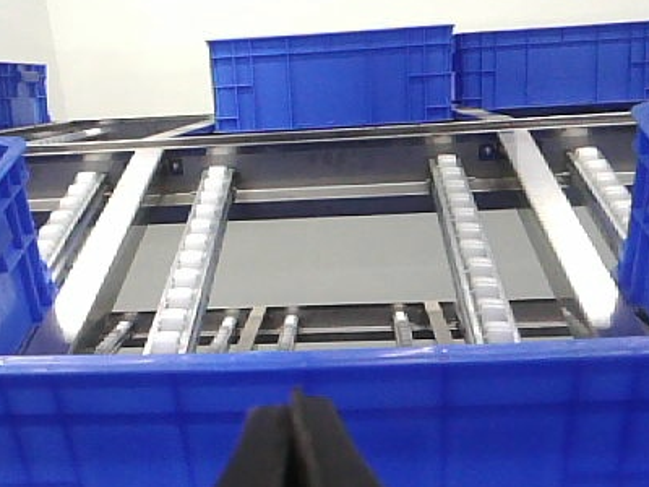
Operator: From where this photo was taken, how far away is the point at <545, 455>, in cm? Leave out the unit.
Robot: 42.4
